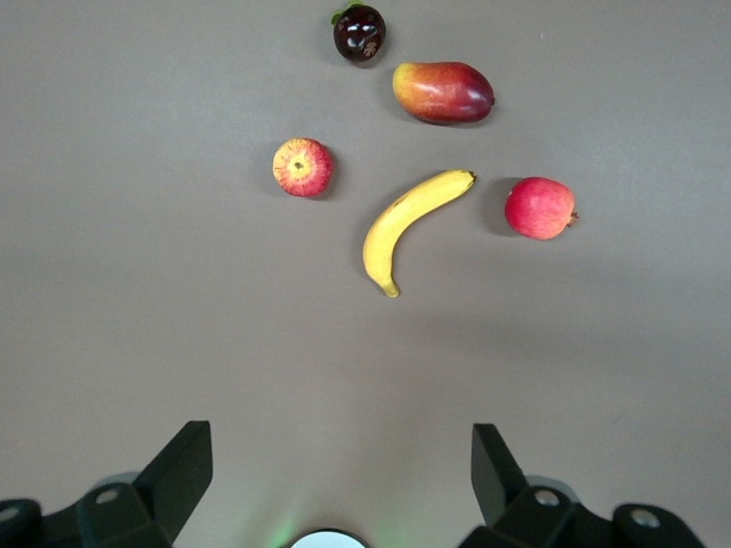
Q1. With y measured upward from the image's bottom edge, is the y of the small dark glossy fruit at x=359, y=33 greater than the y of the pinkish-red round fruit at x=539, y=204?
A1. yes

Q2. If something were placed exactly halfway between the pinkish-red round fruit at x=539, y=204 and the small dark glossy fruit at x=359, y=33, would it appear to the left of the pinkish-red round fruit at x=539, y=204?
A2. yes

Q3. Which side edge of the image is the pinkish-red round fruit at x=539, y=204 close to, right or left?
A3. right

